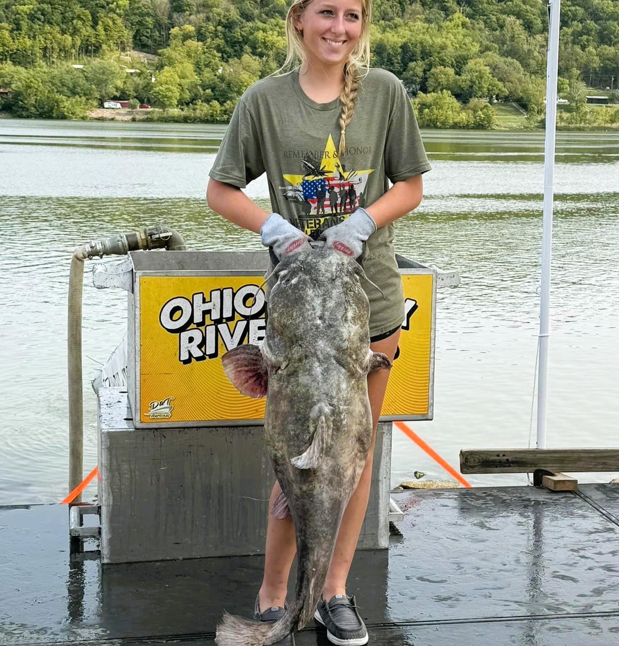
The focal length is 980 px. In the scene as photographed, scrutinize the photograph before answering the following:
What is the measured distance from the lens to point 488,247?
859 inches

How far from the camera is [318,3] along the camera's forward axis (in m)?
2.89

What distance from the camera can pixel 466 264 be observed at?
19265 mm

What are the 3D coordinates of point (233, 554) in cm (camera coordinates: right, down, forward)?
(-29, 88, 376)

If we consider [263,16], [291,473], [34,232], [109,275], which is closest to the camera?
[291,473]

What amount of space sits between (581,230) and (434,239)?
18.4 feet

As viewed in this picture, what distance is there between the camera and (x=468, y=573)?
142 inches

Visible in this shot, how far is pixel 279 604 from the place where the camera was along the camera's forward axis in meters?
3.06

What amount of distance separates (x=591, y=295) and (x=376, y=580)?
14.9m

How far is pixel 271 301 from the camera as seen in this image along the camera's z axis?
289 cm

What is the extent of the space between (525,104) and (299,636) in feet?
188

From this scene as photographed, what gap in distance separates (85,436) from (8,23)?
60.7 meters

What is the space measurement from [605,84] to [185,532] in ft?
104

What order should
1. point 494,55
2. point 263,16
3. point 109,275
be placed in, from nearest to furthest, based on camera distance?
point 109,275
point 494,55
point 263,16

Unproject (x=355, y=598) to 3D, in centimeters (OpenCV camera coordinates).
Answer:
(16, 96, 342)

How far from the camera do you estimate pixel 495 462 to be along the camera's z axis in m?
4.76

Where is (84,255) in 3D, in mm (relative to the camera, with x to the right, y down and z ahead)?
(-1018, -307, 4456)

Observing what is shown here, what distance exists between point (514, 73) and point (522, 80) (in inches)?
161

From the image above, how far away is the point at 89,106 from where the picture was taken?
66.7m

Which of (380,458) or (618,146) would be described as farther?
(618,146)

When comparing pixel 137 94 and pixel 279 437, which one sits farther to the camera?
pixel 137 94

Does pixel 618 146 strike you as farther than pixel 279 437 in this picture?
Yes

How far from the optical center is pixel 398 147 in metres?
3.08
